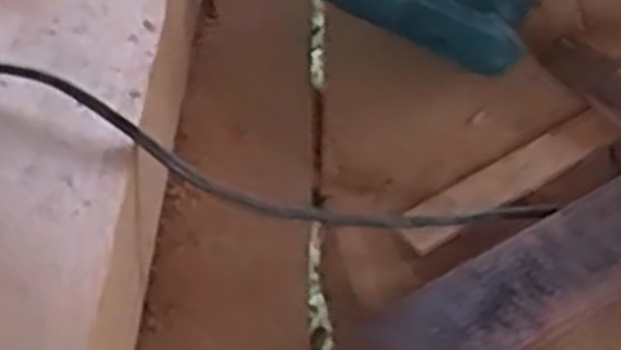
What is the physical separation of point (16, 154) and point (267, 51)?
0.246 meters

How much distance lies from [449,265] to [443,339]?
0.057 metres

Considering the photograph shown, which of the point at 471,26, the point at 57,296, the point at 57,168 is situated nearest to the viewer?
the point at 57,296

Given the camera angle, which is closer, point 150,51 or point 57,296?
point 57,296

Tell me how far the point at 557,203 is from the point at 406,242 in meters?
0.097

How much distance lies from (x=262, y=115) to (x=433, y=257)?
179 mm

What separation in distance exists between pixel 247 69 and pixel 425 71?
0.419 ft

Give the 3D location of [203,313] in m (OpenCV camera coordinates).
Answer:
(-0.059, 0.077, 0.567)

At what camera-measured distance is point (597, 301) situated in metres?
0.546

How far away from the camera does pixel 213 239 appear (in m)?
0.599

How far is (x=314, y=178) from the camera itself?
25.55 inches

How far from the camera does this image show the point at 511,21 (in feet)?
2.228

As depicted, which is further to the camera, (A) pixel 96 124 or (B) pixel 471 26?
(B) pixel 471 26

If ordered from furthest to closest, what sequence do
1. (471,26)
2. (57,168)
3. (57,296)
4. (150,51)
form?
(471,26), (150,51), (57,168), (57,296)

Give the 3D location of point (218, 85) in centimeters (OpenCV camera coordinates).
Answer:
(-6.5, -6.3, 72.2)

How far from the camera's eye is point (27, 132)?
0.538m

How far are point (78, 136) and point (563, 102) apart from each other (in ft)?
1.079

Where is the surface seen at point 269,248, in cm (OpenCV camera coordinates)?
(-2.4, 4.3, 59.5)

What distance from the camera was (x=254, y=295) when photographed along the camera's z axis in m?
0.576

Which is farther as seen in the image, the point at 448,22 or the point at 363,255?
the point at 448,22

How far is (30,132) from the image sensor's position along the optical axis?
21.16 inches

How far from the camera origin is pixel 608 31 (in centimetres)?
71.9

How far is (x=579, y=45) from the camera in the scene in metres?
0.711
